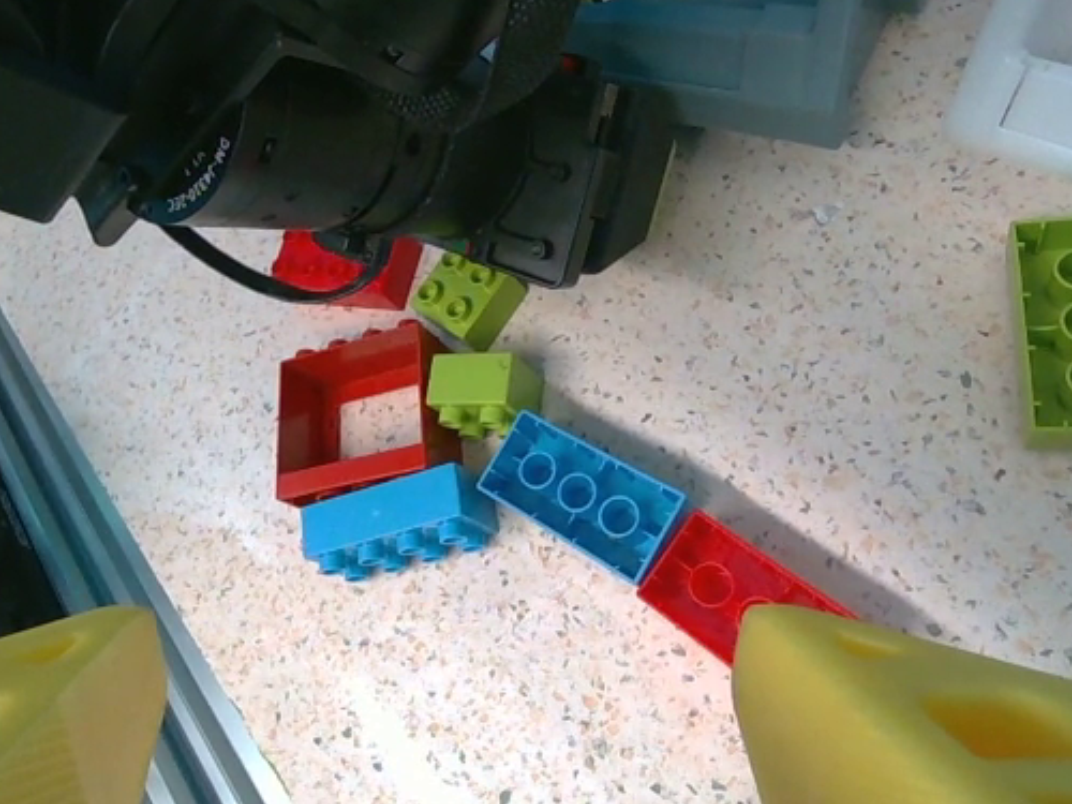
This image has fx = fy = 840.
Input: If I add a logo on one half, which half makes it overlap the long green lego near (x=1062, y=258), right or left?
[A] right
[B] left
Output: [A]
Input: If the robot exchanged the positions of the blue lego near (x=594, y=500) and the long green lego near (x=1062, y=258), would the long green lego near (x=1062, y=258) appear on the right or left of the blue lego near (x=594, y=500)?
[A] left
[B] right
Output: [A]
